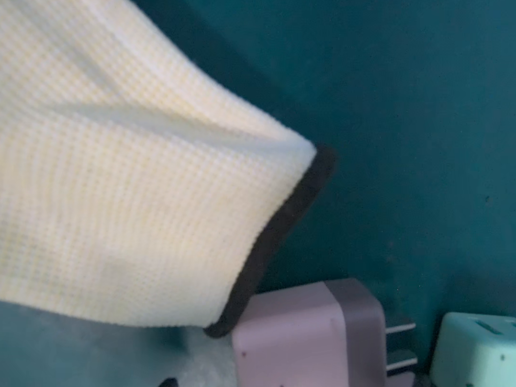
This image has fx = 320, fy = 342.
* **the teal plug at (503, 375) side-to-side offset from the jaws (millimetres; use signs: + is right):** 70
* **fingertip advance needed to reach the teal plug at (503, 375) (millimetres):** 9
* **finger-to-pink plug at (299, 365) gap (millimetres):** 6
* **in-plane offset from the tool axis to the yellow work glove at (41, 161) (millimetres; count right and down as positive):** (-52, -63)
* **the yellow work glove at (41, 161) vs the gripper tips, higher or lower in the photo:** higher
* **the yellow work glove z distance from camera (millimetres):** 65
